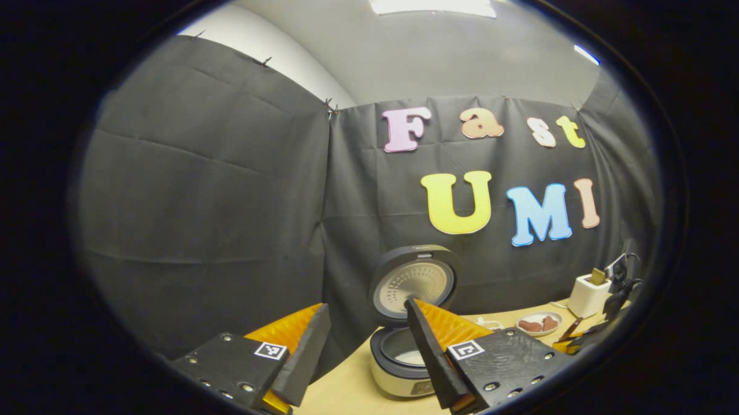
lens-to-spot at pixel (337, 280) distance ... 85.6 centimeters.
Euclidean distance the spot at pixel (447, 146) to the spot at pixel (257, 134) ... 88.8 centimeters.
more distant: the spot at pixel (257, 244) or the spot at pixel (440, 221) ... The spot at pixel (440, 221).
the spot at pixel (375, 256) to the spot at pixel (337, 280) straight line ... 23.3 centimeters.
more distant: the spot at pixel (447, 146) or the spot at pixel (257, 134) ... The spot at pixel (447, 146).
measured depth of the spot at pixel (298, 243) ... 82.5 centimeters.
the spot at pixel (375, 256) observed depth ... 83.5 centimeters.
